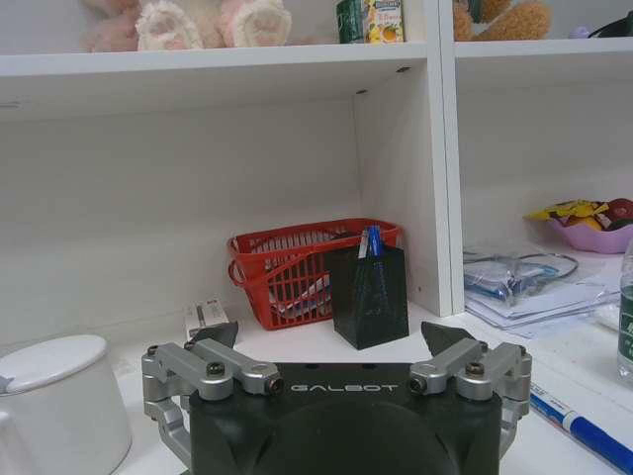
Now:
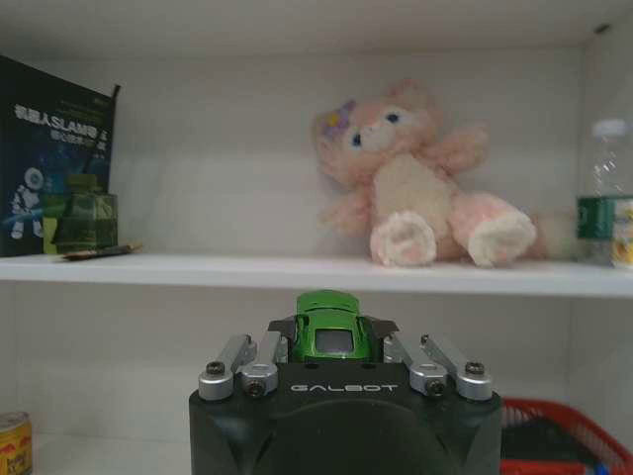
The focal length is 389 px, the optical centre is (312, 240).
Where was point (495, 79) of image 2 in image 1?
out of view
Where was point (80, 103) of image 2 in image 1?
out of view
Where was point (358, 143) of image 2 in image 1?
out of view
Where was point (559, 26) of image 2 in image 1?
out of view
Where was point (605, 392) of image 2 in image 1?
[382, 189]
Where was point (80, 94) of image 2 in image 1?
out of view
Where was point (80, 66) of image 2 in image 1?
out of view
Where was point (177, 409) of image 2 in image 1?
out of view
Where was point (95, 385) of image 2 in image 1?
out of view
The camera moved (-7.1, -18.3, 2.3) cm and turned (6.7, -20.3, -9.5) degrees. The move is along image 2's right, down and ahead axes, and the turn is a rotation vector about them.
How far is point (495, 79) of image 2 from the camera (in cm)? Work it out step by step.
Match in image 1: out of view, so can't triangulate
Depth ~ 60.4 cm
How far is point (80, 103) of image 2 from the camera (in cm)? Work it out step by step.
Match in image 1: out of view, so can't triangulate
Depth ~ 59.5 cm
